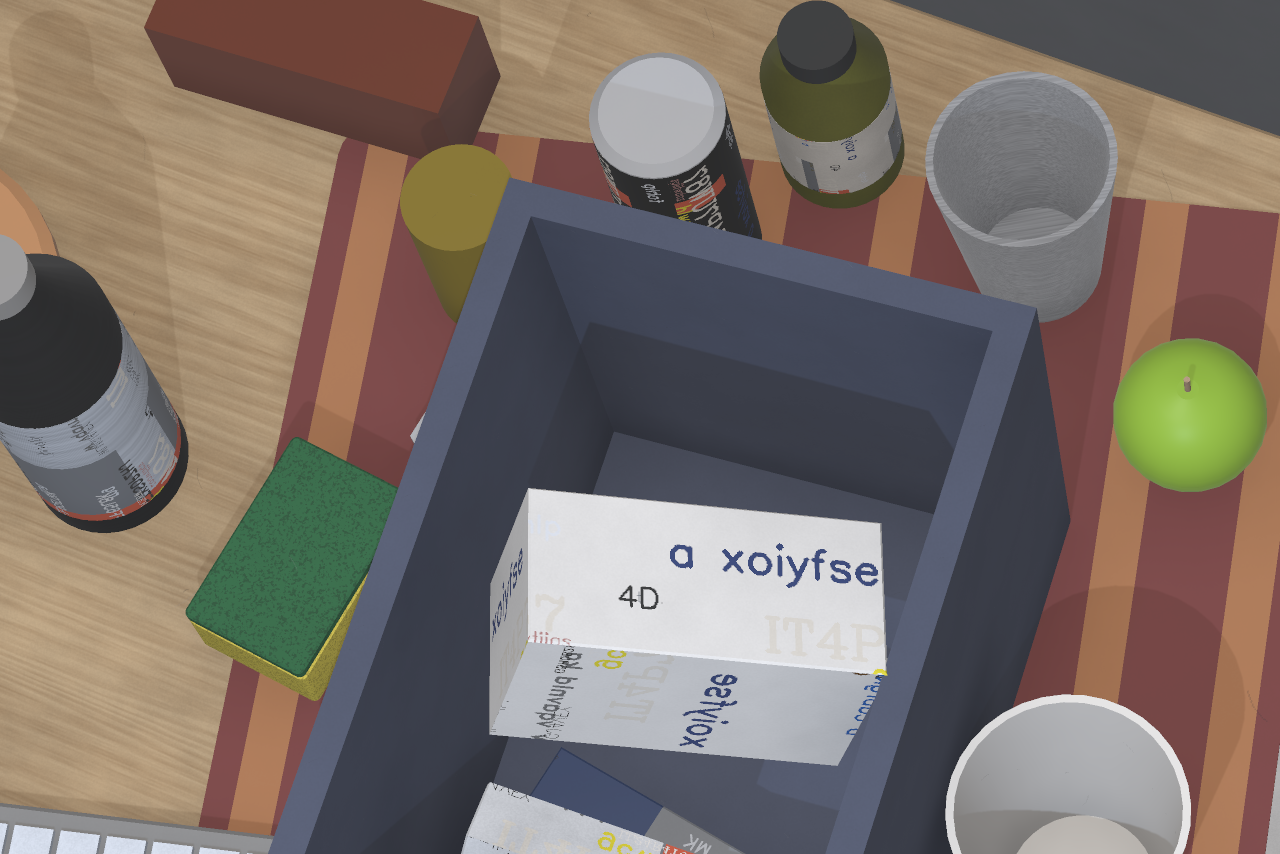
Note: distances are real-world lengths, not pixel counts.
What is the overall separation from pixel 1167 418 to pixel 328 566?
1.097 ft

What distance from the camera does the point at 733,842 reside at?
6.386 ft

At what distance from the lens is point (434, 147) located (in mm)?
2056

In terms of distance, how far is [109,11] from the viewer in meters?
2.122

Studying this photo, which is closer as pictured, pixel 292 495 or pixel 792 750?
pixel 792 750

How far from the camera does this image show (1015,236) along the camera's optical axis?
202.2 cm

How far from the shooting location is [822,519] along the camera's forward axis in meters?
1.759

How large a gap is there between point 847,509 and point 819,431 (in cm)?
6.4

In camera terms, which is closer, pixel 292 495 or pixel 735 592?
pixel 735 592

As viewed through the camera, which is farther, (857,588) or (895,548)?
(895,548)

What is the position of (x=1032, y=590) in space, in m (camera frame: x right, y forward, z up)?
(0.151, 1.929, -0.063)

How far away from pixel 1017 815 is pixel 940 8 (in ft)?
3.238

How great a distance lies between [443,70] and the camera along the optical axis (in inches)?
79.70

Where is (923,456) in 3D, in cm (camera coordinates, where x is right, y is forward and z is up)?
(10.9, 192.4, -1.1)

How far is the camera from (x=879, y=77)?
1971 millimetres

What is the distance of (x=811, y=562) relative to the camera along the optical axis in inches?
68.87

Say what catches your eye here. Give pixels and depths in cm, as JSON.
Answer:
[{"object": "sponge", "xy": [295, 569], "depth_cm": 197.6}, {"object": "bottle", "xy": [832, 107], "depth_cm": 196.4}]

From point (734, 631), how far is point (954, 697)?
121mm
